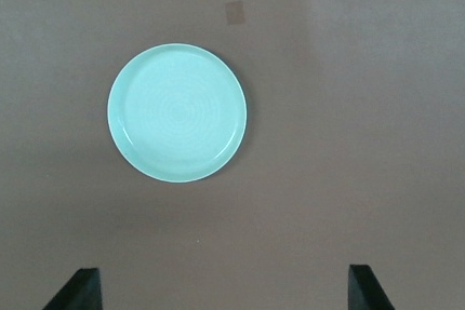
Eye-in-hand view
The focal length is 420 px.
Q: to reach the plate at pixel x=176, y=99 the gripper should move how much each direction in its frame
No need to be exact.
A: left: 93 mm, up: 48 mm, forward: 408 mm
